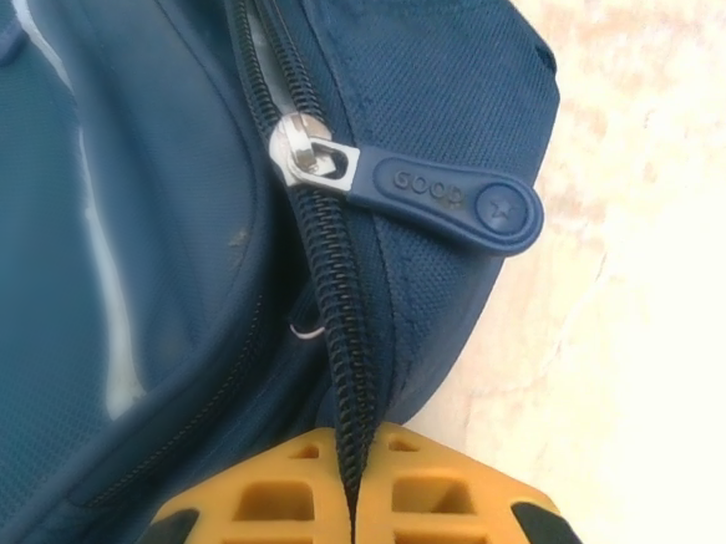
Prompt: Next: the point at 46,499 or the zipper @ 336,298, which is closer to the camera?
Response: The zipper @ 336,298.

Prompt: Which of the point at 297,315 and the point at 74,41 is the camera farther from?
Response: The point at 74,41.

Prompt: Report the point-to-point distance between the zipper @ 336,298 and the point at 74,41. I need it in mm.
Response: About 141 millimetres.

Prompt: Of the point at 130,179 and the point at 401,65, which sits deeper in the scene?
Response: The point at 130,179.

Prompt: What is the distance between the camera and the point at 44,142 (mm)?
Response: About 145 millimetres.

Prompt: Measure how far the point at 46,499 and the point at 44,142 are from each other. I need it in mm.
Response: About 106 millimetres.

